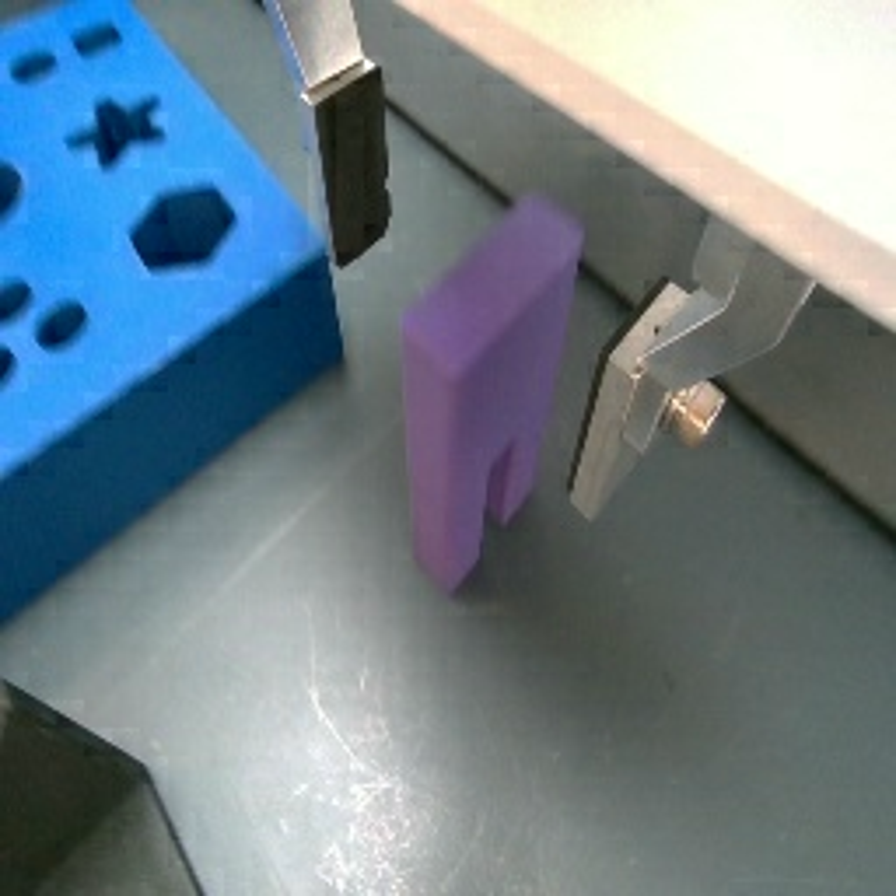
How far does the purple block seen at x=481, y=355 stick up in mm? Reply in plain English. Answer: In this pose, the height of the purple block seen at x=481, y=355 is 100 mm.
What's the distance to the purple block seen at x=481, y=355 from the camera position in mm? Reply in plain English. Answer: From the look of it, the purple block seen at x=481, y=355 is 131 mm from the camera.
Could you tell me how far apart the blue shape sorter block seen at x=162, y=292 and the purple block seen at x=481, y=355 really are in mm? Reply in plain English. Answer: The segment joining the blue shape sorter block seen at x=162, y=292 and the purple block seen at x=481, y=355 has a length of 142 mm.
